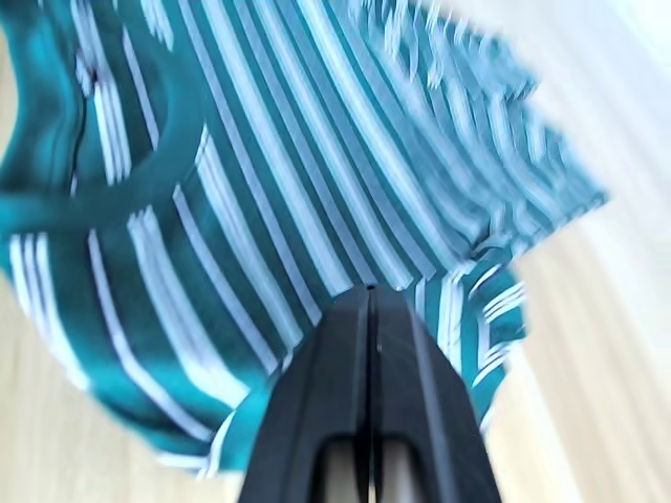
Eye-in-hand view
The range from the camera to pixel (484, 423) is 17.7 cm.
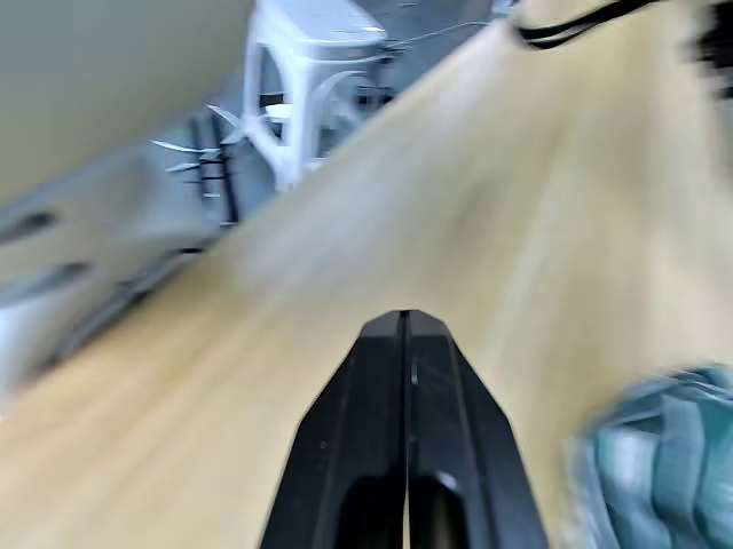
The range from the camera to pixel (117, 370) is 13.7 cm.
